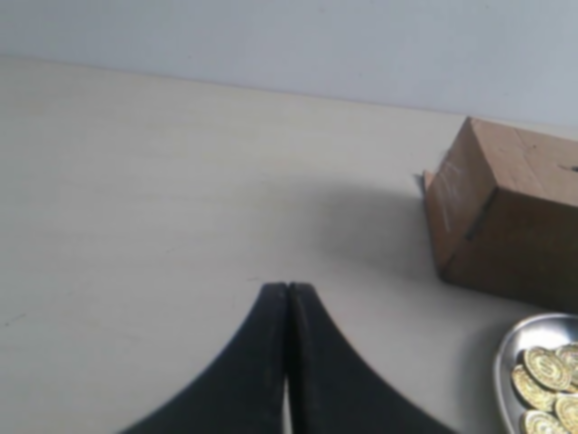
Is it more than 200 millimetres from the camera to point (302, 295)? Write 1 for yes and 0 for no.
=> 0
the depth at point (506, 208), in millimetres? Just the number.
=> 342
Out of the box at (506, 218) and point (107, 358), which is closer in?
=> point (107, 358)
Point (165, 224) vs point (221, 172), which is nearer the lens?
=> point (165, 224)
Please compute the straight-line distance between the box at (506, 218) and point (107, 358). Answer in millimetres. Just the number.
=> 303
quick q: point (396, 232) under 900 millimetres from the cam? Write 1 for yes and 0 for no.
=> 1
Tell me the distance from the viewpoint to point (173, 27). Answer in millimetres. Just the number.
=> 621
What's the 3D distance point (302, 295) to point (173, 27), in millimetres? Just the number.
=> 598
